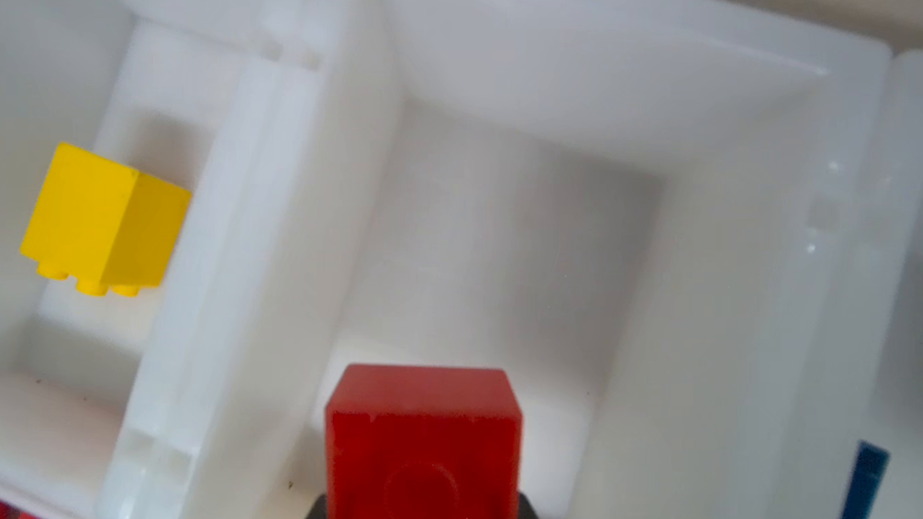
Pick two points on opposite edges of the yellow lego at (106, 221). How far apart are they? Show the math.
Actual size ≈ 4.3 cm
Opposite edges: (80, 291), (127, 167)
Size in the image = √((127 - 80)² + (291 - 167)²) = 133 px
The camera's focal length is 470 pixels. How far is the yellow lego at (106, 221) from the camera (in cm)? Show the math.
Distance from the camera = focal length · actual size / size in the image = 470 · 4.3 / 133 = 15.2 cm
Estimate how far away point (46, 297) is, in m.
0.192
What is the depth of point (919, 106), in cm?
9.3
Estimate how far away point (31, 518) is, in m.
0.172
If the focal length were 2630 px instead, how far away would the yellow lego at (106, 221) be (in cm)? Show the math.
Distance from the camera = focal length · actual size / size in the image = 2630 · 4.3 / 133 = 85.0 cm
